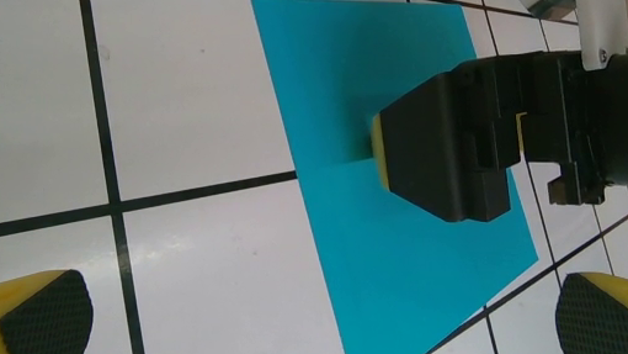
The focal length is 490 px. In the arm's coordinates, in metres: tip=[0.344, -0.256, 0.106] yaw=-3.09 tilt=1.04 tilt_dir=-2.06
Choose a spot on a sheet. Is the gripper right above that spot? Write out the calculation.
Sheet: at (418, 274)
Where the gripper would land: (131, 297)
Offset right in the image ≈ 0.151 m
Offset up in the image ≈ 0.013 m
Image right, in the arm's axes = (cos(yaw), sin(yaw)) = (cos(-3.09), sin(-3.09)) = (-0.999, -0.052)
Image up, in the arm's axes = (-sin(yaw), cos(yaw)) = (0.052, -0.999)
Move = offset right * image right + offset up * image up = 0.151 * (-0.999, -0.052) + 0.013 * (0.052, -0.999) = (-0.150, -0.021) m
Goal = tip + move = (0.344, -0.256) + (-0.150, -0.021) = (0.194, -0.277) m
Length of the move = sqrt((-0.150)^2 + (-0.021)^2) = 0.151 m
Lined up (within 0.02 m)? 0.151 >= 0.02, so no
